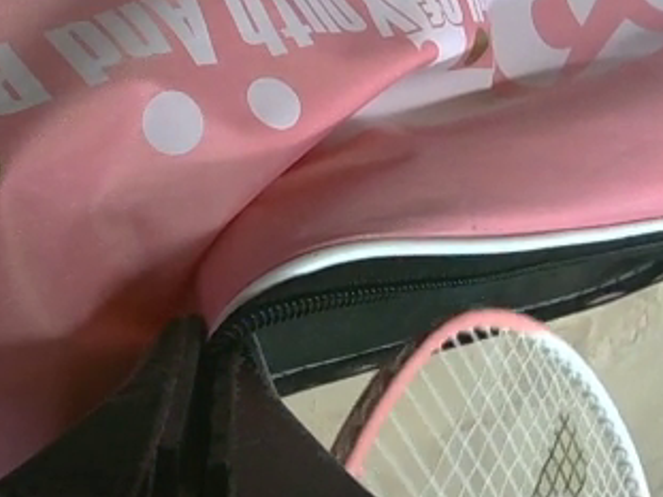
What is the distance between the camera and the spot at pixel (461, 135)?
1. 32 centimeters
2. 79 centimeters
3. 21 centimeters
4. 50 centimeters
3
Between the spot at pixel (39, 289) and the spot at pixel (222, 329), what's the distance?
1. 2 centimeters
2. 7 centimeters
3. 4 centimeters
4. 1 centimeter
3
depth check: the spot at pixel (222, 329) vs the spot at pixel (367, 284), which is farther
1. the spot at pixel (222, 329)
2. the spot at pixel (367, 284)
2
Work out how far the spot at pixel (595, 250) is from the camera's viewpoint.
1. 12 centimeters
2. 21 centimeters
2
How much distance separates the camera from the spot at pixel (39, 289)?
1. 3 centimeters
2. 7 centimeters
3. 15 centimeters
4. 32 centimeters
3
